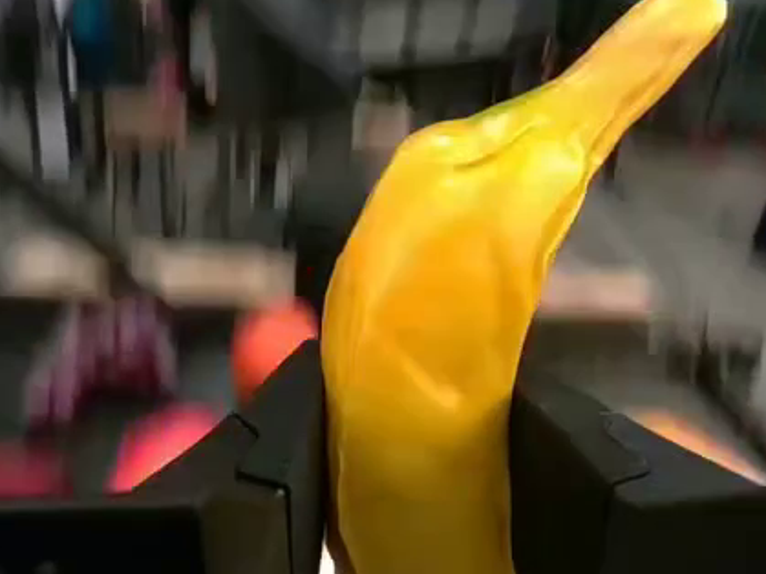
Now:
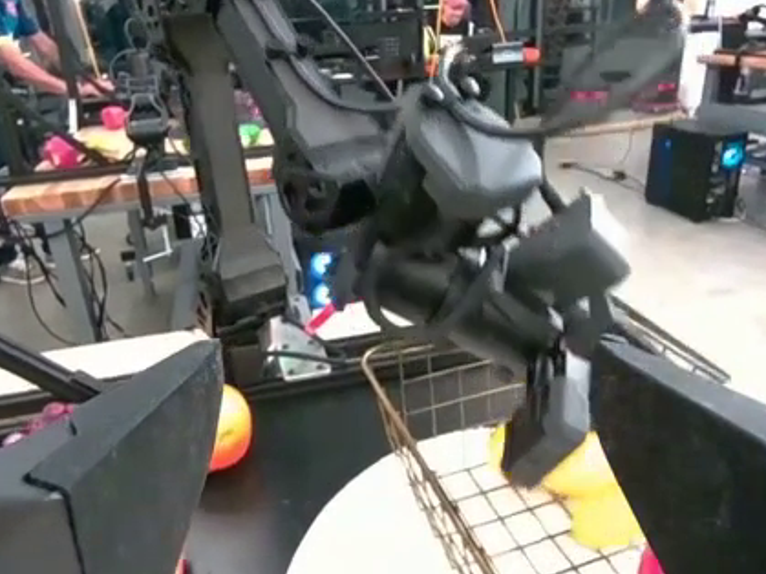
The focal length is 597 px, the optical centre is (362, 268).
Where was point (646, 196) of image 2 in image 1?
[750, 252]
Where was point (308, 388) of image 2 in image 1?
hidden
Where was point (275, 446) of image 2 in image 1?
hidden
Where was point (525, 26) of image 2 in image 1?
hidden
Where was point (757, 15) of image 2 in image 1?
out of view
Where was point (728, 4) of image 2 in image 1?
out of view
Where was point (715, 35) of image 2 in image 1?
out of view
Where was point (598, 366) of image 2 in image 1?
on the gripper
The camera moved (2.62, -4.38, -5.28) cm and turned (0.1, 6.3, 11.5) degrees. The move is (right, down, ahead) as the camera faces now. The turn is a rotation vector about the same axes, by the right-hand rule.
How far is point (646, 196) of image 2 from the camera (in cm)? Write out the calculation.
Match in image 1: (750, 252)
Lens distortion: small
With the camera's turn undone = (750, 252) rotated by (-0.1, -6.3, -11.5) degrees = (653, 188)
Shift in y = 188 - 196 = -8 px, too small to triangulate
Depth by eye ~ 340.6 cm
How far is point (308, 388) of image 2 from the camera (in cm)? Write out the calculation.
Match in image 1: hidden, so can't triangulate
Depth by eye ~ 61.6 cm
